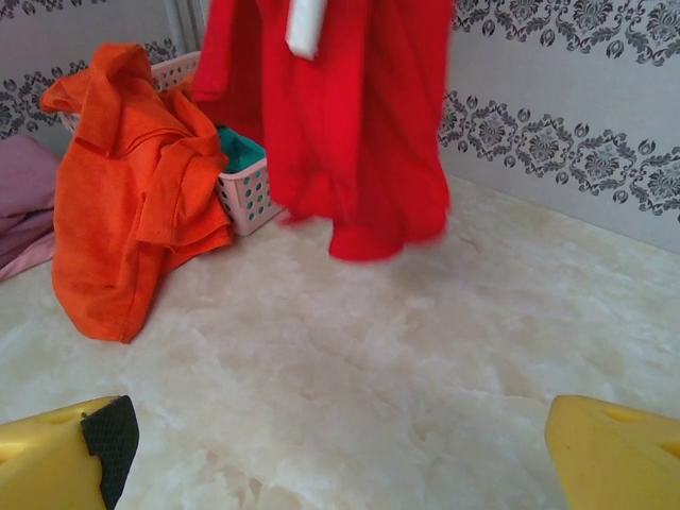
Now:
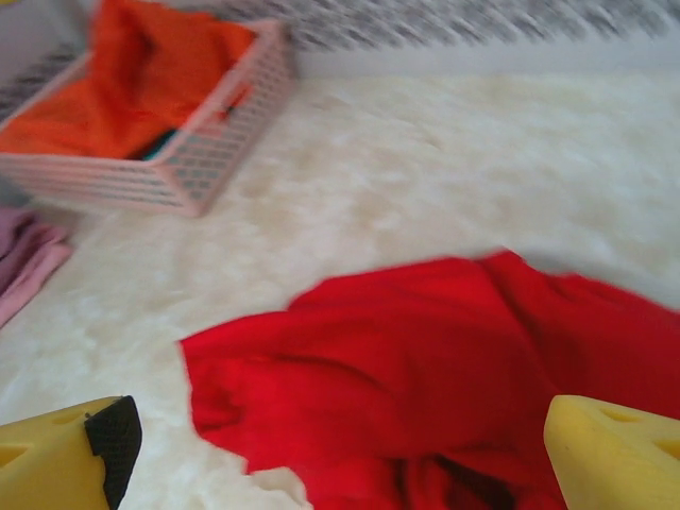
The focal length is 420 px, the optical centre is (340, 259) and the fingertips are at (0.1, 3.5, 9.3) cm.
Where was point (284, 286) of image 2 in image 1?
[311, 329]
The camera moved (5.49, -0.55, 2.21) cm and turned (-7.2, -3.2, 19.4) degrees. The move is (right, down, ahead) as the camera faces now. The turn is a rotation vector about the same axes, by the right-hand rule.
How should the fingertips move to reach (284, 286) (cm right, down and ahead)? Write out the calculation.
In image 1: (311, 329)
Lens distortion: small
With the camera's turn undone = (311, 329) rotated by (7.2, 3.2, -19.4) degrees = (350, 278)
Disparity in x = 350 − 284 = 66 px
Pixels from centre = 350 − 340 = 10 px
Depth = (focal length × move right − pixels from centre × move ahead) / disparity = (420 × 5.49 − 10 × 2.21) / 66 = (2305.8 − 22.1) / 66 = 2283.7 / 66 = 34.6 cm
Right of the camera = (x − centre x) × depth / focal length = (284 − 340) × 34.6 / 420 = -4.6 cm
Down from the camera = (y − centre y) × depth / focal length = (286 − 259) × 34.6 / 420 = 2.2 cm
From the fingertips = (right, down, depth) − fingertips = (-4.6, 2.2, 34.6) − (0.1, 3.5, 9.3) = (-4.7, -1.3, 25.3) cm
Would closing now pinch that exact spot? no
